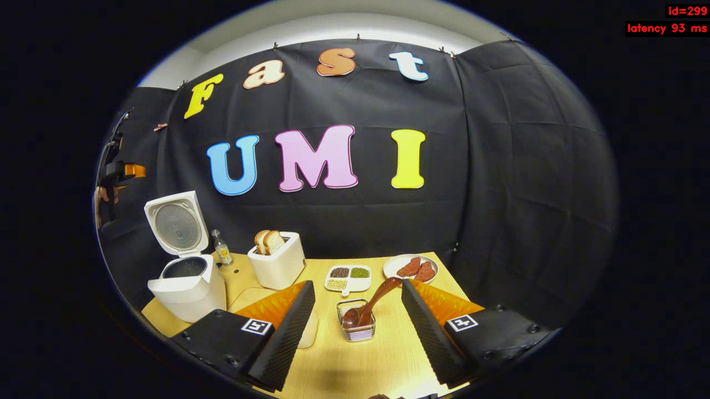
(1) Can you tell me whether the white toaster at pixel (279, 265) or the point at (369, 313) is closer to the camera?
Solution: point at (369, 313)
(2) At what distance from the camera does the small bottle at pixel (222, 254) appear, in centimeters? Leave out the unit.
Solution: 59.4
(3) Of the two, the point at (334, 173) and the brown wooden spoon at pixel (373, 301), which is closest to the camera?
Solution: brown wooden spoon at pixel (373, 301)
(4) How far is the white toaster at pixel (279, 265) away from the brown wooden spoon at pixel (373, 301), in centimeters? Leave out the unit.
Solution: 33.3
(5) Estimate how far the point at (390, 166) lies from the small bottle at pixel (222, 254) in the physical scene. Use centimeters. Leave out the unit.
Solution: 88.9
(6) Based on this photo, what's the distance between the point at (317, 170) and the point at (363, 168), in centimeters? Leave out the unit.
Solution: 19.7
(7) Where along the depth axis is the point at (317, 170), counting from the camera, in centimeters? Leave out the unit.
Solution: 73.8
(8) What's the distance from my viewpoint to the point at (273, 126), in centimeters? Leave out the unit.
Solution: 66.5
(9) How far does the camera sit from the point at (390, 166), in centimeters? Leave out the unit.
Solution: 76.0
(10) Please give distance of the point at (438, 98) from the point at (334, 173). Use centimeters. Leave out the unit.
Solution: 71.6
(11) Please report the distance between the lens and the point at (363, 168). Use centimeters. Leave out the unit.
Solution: 75.2
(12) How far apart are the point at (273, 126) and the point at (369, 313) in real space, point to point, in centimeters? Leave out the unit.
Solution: 85.8
